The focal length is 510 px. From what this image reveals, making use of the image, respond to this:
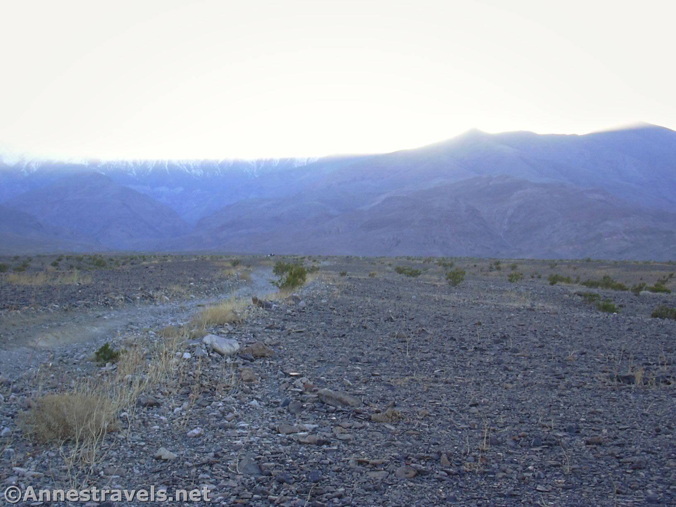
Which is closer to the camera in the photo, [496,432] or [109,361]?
[496,432]

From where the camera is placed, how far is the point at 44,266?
40656 mm

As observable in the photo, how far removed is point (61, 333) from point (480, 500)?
34.9 feet

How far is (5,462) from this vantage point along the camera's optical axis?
4.81 metres

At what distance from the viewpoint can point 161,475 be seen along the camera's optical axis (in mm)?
4656

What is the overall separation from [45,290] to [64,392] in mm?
13908

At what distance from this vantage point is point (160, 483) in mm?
4520

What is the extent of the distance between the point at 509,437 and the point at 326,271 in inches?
1269

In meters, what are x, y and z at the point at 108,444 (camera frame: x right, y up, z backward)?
(-2.31, -1.92, -5.16)

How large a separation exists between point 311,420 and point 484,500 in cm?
235

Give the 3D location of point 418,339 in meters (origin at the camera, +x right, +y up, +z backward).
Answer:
(1.75, -1.85, -11.06)

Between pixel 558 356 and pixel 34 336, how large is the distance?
10.9 m

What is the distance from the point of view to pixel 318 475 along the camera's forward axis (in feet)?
15.0

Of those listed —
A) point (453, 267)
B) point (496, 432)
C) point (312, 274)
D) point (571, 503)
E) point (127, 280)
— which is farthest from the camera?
point (453, 267)

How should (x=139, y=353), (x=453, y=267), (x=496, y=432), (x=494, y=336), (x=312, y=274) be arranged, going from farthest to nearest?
(x=453, y=267)
(x=312, y=274)
(x=494, y=336)
(x=139, y=353)
(x=496, y=432)

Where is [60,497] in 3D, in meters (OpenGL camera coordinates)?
(-2.30, -2.02, -4.25)

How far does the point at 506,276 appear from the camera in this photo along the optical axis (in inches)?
1529

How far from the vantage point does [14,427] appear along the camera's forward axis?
18.3ft

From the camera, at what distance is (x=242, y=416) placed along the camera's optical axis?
6.11 metres

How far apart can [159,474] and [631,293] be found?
2844 centimetres

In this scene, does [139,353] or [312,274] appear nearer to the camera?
[139,353]

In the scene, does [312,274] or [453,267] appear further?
[453,267]

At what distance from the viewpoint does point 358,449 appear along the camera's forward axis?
17.0ft
